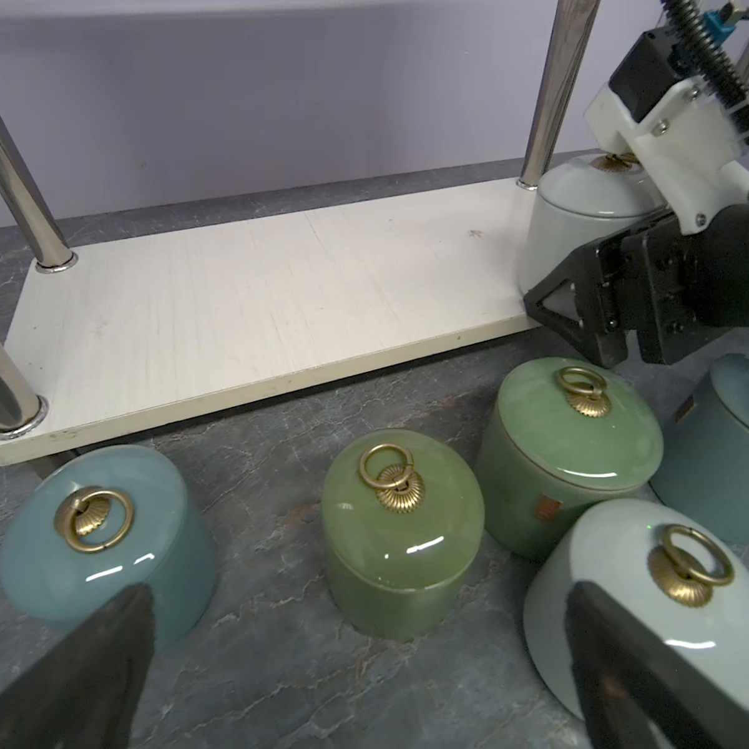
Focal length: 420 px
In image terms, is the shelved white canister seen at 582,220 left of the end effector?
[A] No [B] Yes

[A] No

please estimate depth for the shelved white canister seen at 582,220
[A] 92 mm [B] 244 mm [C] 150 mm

[B] 244 mm

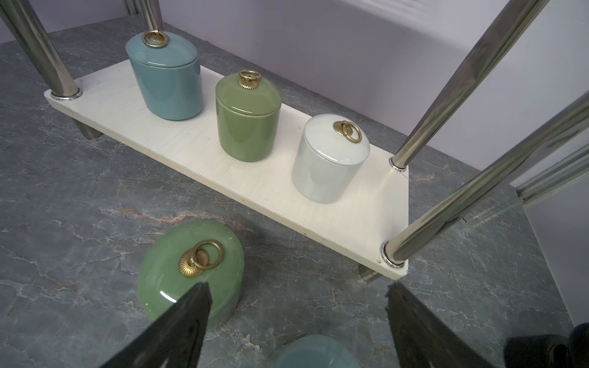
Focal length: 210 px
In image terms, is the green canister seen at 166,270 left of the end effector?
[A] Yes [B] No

[A] Yes

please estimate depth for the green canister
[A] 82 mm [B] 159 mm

[B] 159 mm

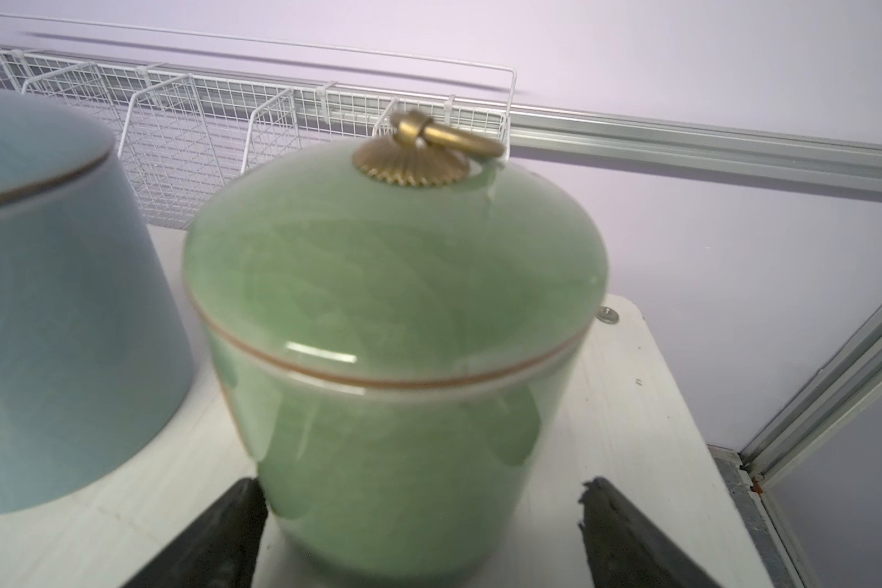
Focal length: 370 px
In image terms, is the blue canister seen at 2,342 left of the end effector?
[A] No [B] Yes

[B] Yes

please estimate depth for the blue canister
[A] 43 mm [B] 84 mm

[B] 84 mm

